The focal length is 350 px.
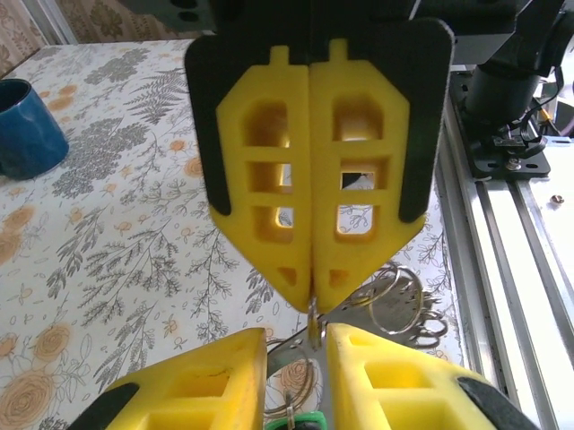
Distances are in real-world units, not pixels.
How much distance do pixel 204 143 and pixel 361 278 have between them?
0.05 m

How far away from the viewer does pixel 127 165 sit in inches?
16.39

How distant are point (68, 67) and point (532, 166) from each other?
2.379 feet

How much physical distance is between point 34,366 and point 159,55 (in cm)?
52.9

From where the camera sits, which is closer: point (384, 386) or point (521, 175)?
point (384, 386)

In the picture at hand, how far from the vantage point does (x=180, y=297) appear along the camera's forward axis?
11.52 inches

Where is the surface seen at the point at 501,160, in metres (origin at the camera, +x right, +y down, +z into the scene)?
(0.211, -0.055, 0.345)

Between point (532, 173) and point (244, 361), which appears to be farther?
point (532, 173)

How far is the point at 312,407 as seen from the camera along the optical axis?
0.23m

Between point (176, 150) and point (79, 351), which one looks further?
point (176, 150)

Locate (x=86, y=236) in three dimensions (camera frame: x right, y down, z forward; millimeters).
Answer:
(-204, 21, 348)

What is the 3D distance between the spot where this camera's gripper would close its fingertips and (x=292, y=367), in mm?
170

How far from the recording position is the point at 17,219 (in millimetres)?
374

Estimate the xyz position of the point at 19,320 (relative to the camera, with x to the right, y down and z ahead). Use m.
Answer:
(-0.230, 0.089, 0.293)

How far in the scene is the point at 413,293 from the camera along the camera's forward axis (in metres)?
0.27

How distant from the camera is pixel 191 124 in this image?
0.46 m

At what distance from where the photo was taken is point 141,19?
0.69 m

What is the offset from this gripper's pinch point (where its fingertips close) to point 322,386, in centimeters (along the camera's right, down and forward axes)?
(2.0, 8.2, 14.3)

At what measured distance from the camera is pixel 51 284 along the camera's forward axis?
1.032 feet

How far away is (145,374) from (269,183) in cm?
4.8

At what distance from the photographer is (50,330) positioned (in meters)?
0.28

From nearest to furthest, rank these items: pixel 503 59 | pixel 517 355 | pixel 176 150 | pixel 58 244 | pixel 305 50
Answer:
1. pixel 305 50
2. pixel 517 355
3. pixel 503 59
4. pixel 58 244
5. pixel 176 150

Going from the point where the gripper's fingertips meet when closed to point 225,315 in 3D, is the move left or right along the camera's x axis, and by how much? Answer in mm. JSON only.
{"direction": "left", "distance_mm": 53}

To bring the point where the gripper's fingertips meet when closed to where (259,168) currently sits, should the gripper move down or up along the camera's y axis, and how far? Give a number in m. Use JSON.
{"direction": "up", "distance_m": 0.045}

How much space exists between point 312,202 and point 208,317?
0.748 feet

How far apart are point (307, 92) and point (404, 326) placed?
230 mm

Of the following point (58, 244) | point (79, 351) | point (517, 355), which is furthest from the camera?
point (58, 244)
